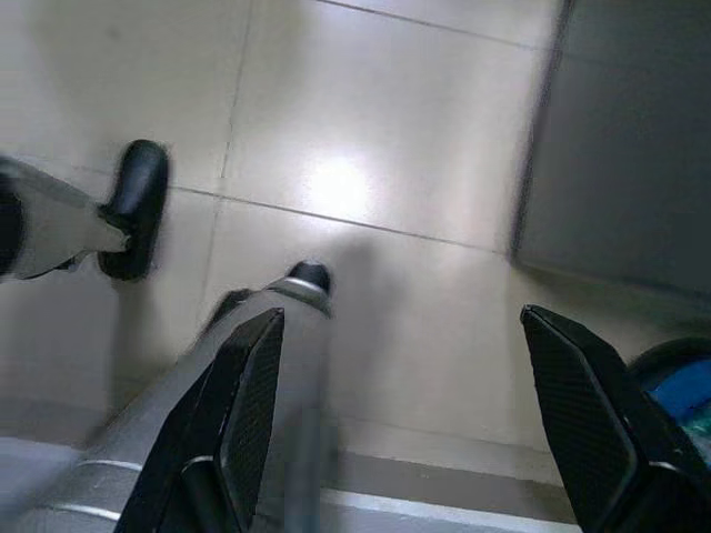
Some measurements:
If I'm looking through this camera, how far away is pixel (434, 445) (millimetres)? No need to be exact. 672 mm.
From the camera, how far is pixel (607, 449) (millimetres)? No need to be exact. 74 mm.
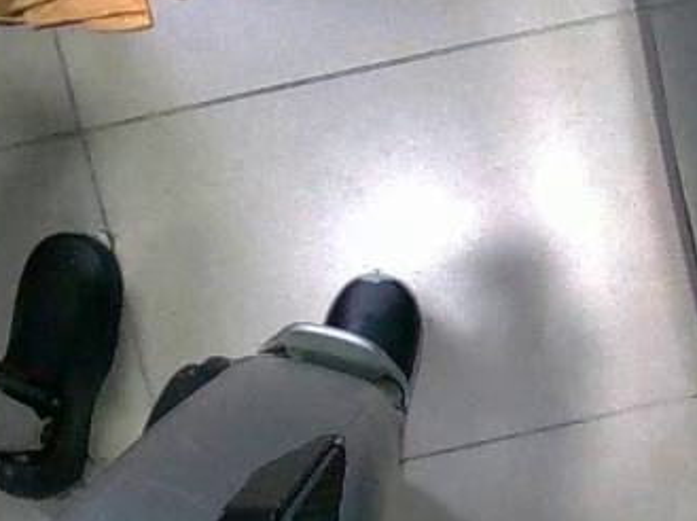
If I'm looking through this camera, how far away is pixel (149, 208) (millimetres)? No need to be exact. 654 mm.
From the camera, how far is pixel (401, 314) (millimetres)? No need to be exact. 615 mm.
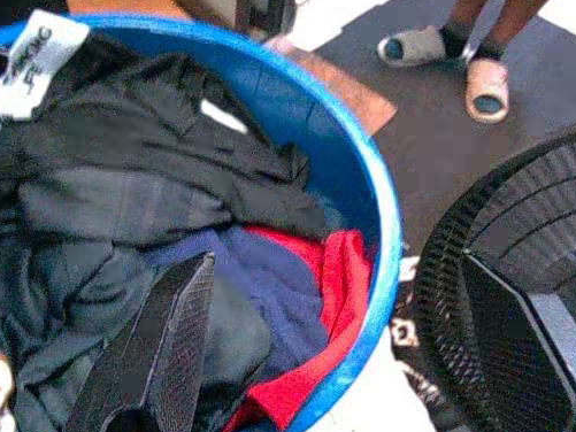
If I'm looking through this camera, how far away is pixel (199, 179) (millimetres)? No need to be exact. 272 mm.
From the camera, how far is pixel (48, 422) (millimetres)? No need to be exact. 185 mm.
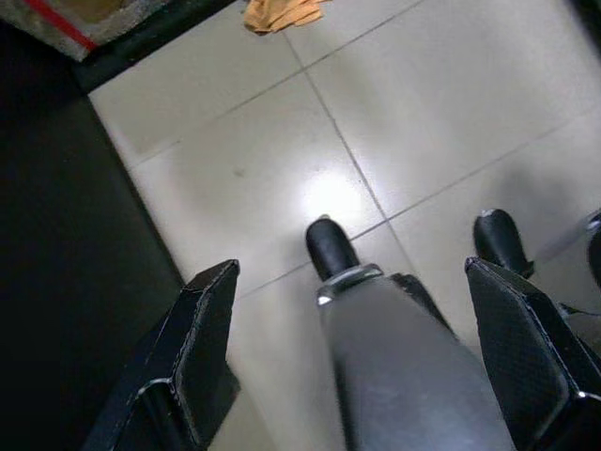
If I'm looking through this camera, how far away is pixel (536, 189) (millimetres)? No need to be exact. 612 mm.
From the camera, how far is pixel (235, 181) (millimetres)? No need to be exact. 644 mm.
